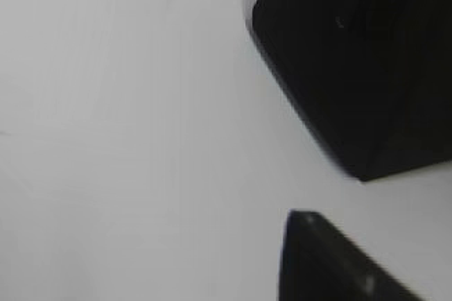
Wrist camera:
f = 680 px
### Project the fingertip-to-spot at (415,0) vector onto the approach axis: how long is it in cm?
Approximately 24.0 centimetres.

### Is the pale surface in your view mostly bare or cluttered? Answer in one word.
Bare

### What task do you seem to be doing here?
It isn't clear from this view, which shows only dark shapes against a plain pale surface.

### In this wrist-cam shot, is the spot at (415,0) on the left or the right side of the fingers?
Right.

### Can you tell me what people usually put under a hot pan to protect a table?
A trivet or heatproof mat

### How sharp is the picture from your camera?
It is rather blurry, with soft edges and little fine detail.

